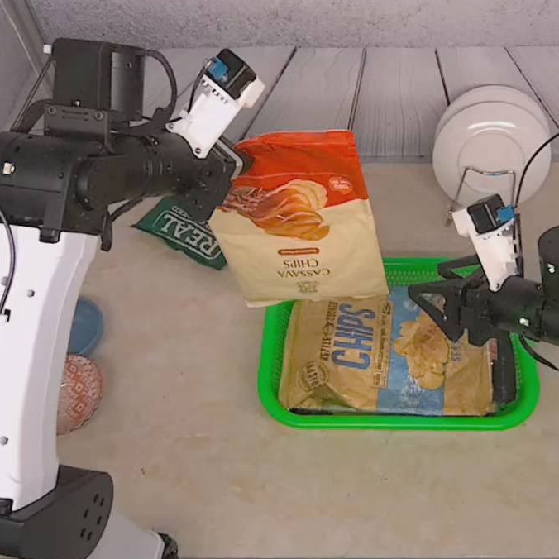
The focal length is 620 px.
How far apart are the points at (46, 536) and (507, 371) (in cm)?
60.4
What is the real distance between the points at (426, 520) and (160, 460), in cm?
37.2
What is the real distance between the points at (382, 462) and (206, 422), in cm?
25.7
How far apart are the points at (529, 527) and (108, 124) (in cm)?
71.7
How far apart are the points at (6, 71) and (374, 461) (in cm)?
82.2
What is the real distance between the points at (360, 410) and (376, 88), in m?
0.57
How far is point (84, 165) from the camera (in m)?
0.42
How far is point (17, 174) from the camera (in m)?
0.41
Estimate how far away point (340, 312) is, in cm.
90.4
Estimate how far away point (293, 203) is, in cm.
69.0
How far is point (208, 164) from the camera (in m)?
0.56
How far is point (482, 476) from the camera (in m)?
0.85
